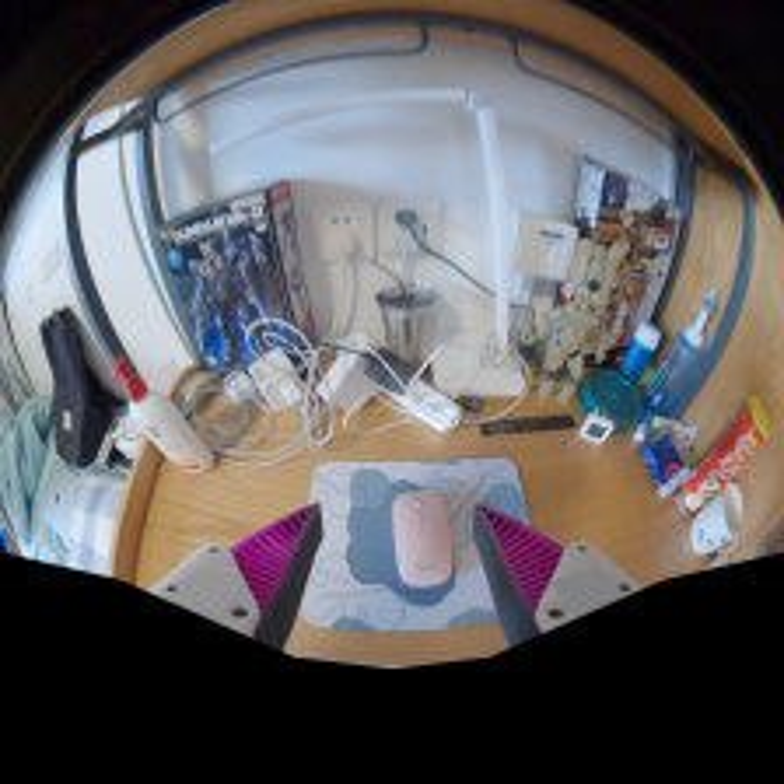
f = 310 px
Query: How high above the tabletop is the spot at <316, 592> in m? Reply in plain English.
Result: The spot at <316, 592> is 0.000 m above the tabletop.
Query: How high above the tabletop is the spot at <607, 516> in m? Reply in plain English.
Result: Relative to the tabletop, the height of the spot at <607, 516> is 0.000 m.
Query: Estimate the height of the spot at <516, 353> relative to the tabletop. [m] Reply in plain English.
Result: Measured up from the tabletop, the spot at <516, 353> is at 0.032 m.
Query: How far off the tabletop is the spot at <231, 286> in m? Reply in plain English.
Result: Relative to the tabletop, the height of the spot at <231, 286> is 0.181 m.
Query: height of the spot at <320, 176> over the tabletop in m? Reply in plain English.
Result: The spot at <320, 176> is 0.302 m above the tabletop.
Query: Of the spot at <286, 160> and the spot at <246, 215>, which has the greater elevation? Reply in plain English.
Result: The one that's higher is the spot at <286, 160>.
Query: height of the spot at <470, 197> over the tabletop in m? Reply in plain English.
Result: Measured up from the tabletop, the spot at <470, 197> is at 0.262 m.
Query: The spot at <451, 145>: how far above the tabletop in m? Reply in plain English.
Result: The spot at <451, 145> is 0.341 m above the tabletop.
